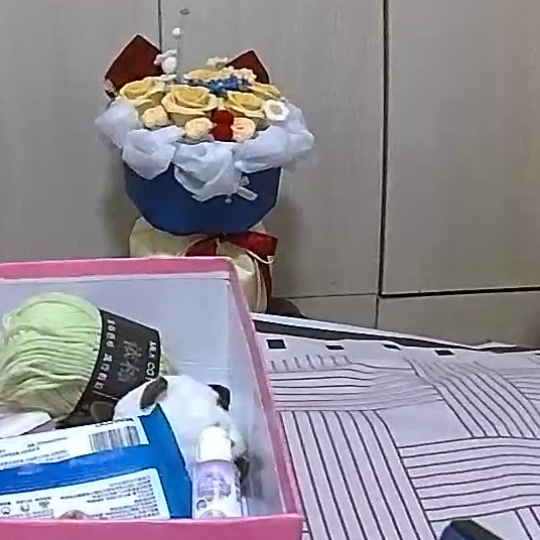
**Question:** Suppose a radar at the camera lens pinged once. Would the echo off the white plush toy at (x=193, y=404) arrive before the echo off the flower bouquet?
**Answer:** yes

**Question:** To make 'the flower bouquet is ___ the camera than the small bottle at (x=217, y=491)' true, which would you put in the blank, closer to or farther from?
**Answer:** farther from

